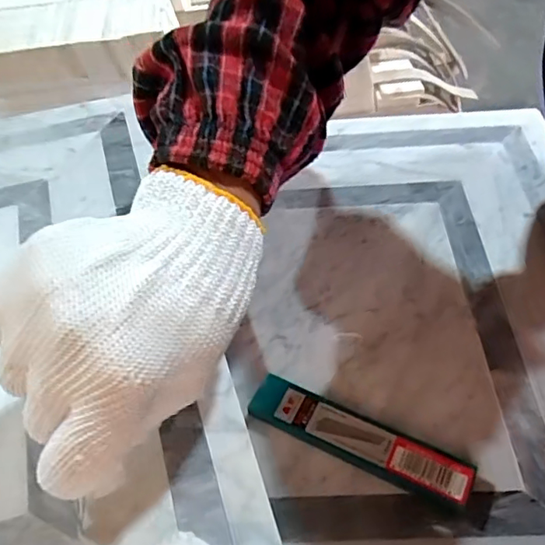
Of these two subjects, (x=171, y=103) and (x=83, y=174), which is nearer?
(x=171, y=103)

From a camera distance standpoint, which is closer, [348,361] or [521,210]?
[348,361]

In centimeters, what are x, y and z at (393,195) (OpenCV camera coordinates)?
(8.6, -5.5, 39.5)

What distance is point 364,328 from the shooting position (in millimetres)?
325

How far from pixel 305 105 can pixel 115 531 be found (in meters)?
0.208

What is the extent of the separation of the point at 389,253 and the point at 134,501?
0.218 m

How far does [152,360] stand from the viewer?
19.3 centimetres

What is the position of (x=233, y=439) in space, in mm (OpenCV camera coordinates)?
(-18, 78, 252)

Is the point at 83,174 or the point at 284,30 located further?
the point at 83,174

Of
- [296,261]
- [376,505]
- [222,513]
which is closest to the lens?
[222,513]

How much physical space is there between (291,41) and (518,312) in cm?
20.1

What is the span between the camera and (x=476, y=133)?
1.416 ft

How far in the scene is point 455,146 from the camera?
424mm

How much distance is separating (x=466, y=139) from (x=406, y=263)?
0.448 ft

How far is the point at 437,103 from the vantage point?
1.067 metres

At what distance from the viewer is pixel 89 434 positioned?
0.625 feet

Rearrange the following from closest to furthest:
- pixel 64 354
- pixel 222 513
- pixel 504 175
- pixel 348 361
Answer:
pixel 64 354 → pixel 222 513 → pixel 348 361 → pixel 504 175

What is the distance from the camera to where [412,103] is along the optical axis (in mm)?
1040

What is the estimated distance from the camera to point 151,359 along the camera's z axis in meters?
0.193

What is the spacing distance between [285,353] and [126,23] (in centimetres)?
91.2

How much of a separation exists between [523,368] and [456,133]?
0.679 ft

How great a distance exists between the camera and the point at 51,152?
1.266 feet

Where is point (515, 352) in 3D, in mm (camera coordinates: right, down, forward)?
(136, 45, 309)
